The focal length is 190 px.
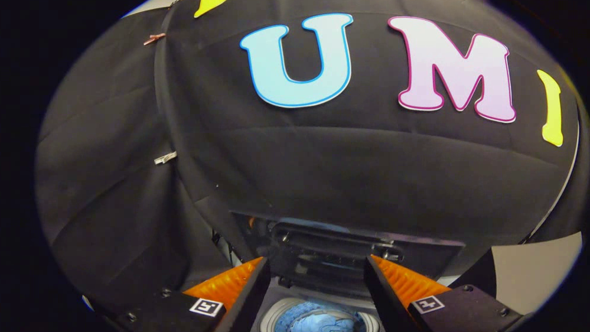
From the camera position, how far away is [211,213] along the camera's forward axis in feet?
2.947

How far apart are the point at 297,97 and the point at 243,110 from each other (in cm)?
19.3

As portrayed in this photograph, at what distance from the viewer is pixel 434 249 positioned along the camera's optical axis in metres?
0.186

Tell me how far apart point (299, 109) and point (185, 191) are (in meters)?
0.731

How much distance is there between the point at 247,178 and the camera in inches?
28.30

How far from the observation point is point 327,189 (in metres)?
0.594

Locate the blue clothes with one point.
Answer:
(319, 328)

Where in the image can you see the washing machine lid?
[342,246]

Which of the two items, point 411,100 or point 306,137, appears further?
point 306,137

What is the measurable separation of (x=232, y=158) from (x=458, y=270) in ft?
3.723

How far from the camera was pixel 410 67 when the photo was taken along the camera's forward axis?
1.108 ft

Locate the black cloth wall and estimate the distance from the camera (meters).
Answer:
[348,163], 0.524 meters

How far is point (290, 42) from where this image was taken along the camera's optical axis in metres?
0.423

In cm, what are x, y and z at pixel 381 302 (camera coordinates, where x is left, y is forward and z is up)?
(-5.0, 8.1, -9.6)

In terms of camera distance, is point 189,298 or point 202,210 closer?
point 189,298

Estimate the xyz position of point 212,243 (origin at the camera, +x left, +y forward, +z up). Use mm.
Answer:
(530, 1036, -532)

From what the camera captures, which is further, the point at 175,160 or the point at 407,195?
the point at 175,160

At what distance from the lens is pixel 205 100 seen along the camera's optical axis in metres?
0.626

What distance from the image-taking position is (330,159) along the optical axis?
54.3 centimetres

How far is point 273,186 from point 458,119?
62.7cm
